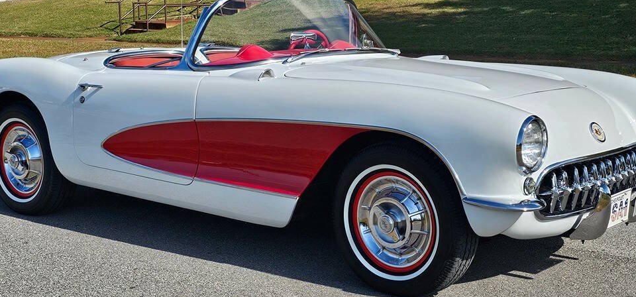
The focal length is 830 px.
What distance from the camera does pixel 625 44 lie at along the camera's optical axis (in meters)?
14.4

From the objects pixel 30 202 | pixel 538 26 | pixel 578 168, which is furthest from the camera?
pixel 538 26

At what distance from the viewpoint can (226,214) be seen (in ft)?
13.9

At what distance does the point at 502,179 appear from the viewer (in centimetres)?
336

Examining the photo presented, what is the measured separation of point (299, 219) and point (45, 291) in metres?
1.23

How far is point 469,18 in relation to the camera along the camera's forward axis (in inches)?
720

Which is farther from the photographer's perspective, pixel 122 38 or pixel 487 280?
pixel 122 38

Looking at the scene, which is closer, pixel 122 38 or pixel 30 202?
pixel 30 202

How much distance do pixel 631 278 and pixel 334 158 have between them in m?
1.54

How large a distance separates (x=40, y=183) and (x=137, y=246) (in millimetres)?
987

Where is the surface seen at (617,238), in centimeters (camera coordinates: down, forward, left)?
(50, 462, -168)

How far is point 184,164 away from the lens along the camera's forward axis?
437cm

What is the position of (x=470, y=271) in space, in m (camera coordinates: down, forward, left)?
(0.60, 4.06, -0.75)

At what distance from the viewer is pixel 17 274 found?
13.4ft

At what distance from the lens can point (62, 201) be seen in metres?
5.19

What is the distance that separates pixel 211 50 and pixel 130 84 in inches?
19.2

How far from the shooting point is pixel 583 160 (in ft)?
11.8

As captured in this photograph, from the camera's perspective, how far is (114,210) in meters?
5.37

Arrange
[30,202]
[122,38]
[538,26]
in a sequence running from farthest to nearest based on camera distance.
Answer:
1. [122,38]
2. [538,26]
3. [30,202]

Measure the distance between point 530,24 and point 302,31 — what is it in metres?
12.9

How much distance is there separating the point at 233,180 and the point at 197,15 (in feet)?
59.9

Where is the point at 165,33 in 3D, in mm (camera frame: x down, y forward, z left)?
(-2952, 21291, 3902)

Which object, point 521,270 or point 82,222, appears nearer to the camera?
point 521,270
